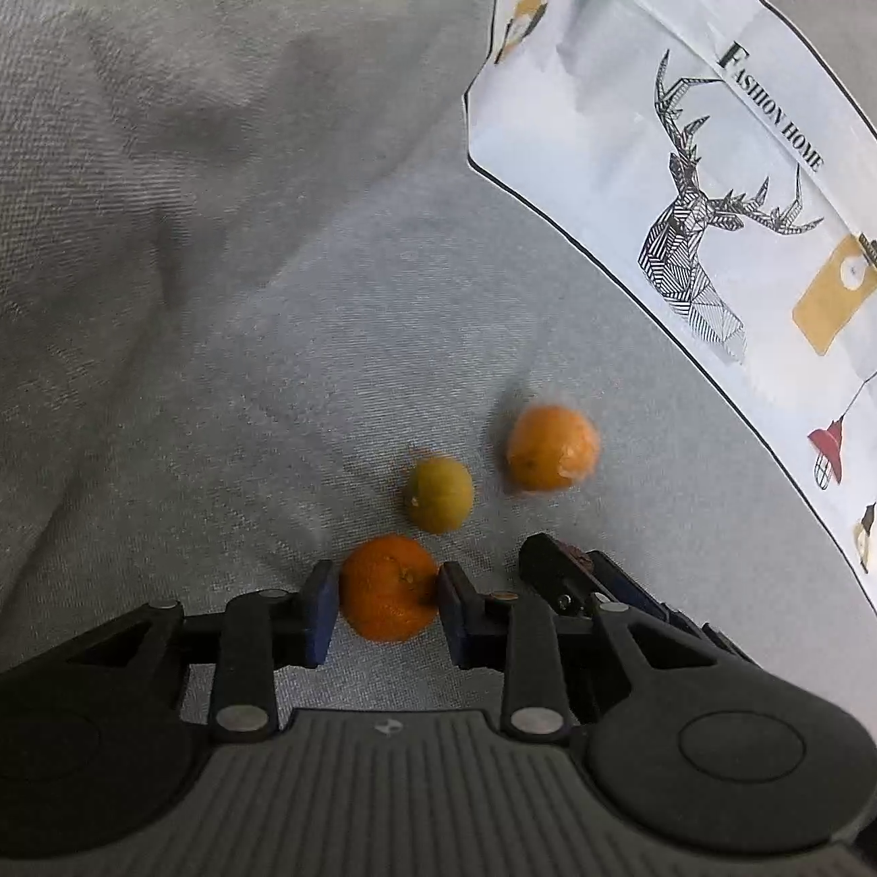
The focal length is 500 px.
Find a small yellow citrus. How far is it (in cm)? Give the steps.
Position in the image: (440, 494)
Edges: (425, 531), (451, 458)
Size in pixels = sqrt((451 - 425)^2 + (531 - 458)^2) = 77 px
Real size ≈ 2.9 cm
Distance = focal length * real size / size in pixels = 500 * 2.9 / 77 = 18.8 cm
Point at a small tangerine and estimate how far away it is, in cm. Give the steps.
Position in the image: (388, 587)
Edges: (389, 534), (389, 643)
Size in pixels = 643 - 534 = 109 px
Real size ≈ 3.3 cm
Distance = focal length * real size / size in pixels = 500 * 3.3 / 109 = 15.1 cm
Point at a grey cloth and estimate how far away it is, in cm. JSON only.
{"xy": [71, 270], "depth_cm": 8.7}
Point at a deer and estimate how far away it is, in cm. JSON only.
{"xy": [712, 223], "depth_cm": 30.7}
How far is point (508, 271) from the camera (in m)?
0.25
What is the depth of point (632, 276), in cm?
29.7
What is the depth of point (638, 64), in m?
0.26
